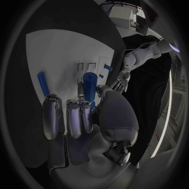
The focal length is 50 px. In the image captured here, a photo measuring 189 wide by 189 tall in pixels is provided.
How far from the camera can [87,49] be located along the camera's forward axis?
146 millimetres

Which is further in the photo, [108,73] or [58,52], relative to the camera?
[108,73]

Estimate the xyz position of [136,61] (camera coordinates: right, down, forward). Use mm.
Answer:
(340, -208, 310)

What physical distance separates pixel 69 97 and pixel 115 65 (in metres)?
0.434

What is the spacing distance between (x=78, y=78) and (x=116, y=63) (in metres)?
0.413

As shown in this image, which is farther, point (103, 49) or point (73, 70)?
point (103, 49)

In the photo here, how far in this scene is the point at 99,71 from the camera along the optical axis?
24.8 cm

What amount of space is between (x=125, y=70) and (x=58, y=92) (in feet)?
1.362

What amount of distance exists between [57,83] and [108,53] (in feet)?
0.855

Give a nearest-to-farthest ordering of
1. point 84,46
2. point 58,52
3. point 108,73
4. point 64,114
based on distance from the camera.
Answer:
point 58,52 → point 84,46 → point 64,114 → point 108,73

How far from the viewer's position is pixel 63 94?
0.151 metres

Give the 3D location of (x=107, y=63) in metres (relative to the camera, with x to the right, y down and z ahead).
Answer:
(0.081, -0.140, 0.282)

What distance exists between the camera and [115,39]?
24.2 centimetres

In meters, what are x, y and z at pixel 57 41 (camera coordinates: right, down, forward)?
(-0.075, -0.088, 0.075)

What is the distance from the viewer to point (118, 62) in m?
0.472

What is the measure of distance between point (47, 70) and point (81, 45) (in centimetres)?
10.4

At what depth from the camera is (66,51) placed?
10.3 centimetres

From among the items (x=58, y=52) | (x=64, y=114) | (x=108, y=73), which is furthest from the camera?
(x=108, y=73)

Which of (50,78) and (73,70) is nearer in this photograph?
(50,78)

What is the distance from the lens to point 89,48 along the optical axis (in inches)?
5.87

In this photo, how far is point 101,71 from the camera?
261mm

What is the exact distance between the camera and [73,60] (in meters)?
0.129
